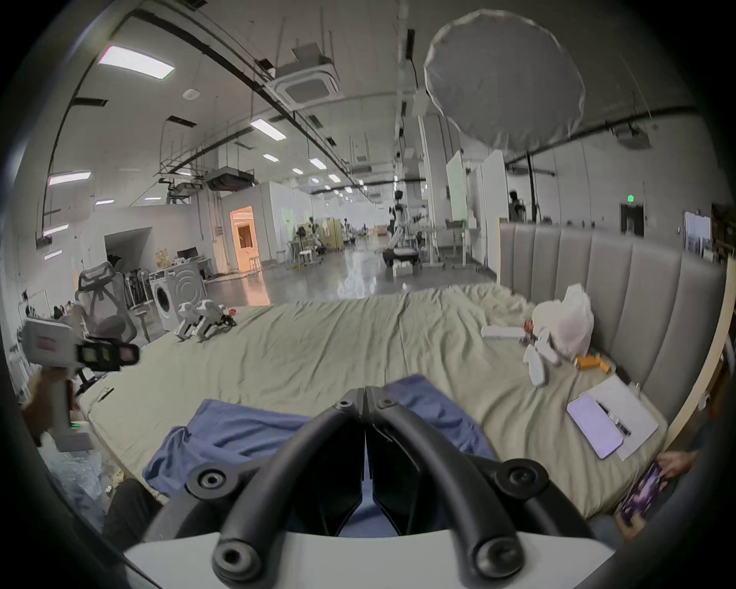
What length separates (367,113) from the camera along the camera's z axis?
549.0cm

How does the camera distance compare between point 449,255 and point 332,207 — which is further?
point 332,207

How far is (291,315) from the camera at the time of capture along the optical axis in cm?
104.3

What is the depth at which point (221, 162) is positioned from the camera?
210.86 inches

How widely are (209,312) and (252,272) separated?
6.143 metres

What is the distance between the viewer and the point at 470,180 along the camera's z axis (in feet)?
11.426

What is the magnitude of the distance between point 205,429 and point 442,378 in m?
0.591

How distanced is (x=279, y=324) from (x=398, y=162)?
24.704 ft

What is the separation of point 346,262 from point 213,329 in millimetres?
4692

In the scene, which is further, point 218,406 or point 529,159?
point 529,159

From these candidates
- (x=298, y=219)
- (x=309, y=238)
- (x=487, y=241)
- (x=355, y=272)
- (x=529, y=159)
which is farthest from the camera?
(x=298, y=219)

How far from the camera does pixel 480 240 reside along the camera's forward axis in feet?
11.329

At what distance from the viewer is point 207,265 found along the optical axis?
20.438ft

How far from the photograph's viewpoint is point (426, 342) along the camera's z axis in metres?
0.668

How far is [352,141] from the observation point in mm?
6720

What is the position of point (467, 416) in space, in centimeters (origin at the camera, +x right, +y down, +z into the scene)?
(19.6, 24.0, 36.1)

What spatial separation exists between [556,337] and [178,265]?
3343 mm

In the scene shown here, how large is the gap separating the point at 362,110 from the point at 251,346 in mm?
7598

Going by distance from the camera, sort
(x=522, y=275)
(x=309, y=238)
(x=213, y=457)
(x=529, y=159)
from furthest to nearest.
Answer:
(x=309, y=238), (x=529, y=159), (x=522, y=275), (x=213, y=457)

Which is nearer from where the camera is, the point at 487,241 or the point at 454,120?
the point at 454,120

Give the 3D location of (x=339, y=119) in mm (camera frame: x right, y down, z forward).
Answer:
(-981, -5936, 5800)

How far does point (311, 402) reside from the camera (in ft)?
1.531

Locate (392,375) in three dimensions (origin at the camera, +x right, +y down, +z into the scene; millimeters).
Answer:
(63, 208, 534)
